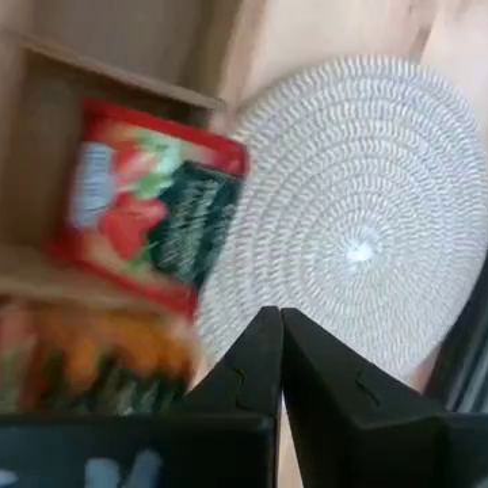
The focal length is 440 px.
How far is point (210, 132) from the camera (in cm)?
15.5
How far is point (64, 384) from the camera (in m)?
0.146
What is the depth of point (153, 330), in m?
0.159
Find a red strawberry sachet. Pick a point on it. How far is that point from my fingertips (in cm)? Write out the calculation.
Where the fingertips would meet: at (280, 322), depth ≈ 10.9 cm
Red strawberry sachet: at (159, 174), depth ≈ 15.6 cm
Forward = object depth - fingertip depth = 15.6 - 10.9 = 4.7 cm
Right of the fingertips ≈ -3.8 cm
Down from the fingertips ≈ -4.4 cm
Total distance = √(forward² + right² + down²) = √(4.7² + (-3.8)² + (-4.4)²) = 7.5 cm
